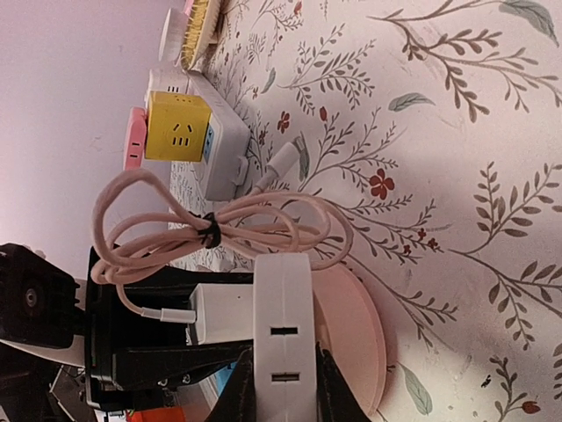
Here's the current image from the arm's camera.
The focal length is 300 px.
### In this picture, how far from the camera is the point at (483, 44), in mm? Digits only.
81

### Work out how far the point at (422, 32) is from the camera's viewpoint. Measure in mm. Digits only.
104

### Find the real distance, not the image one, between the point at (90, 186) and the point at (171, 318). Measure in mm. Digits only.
697

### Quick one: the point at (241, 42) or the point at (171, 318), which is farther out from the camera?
point at (241, 42)

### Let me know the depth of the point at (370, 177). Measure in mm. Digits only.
137

